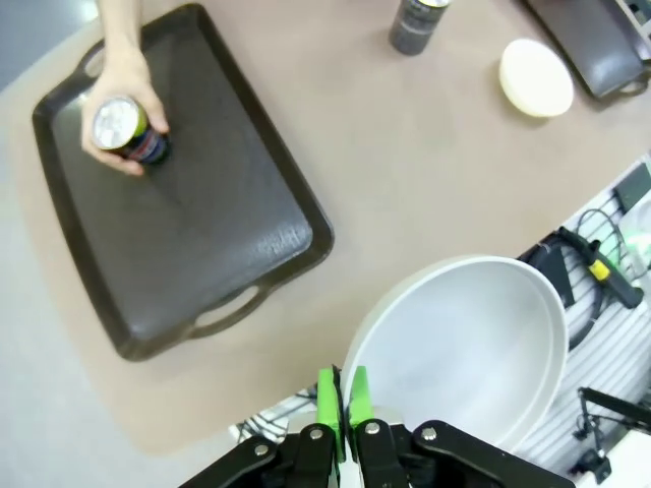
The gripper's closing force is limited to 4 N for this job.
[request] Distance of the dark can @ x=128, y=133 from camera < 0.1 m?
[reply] nope
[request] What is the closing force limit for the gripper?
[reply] The gripper's closing force is limited to 4 N.
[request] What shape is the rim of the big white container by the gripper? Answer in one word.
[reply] Round
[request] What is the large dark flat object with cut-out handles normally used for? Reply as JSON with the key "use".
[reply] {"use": "carrying or serving food and drinks"}
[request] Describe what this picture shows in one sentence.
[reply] A robot gripper with green tips holds the edge of a white bowl beside a table, where a person's hand is holding a can over a dark tray.
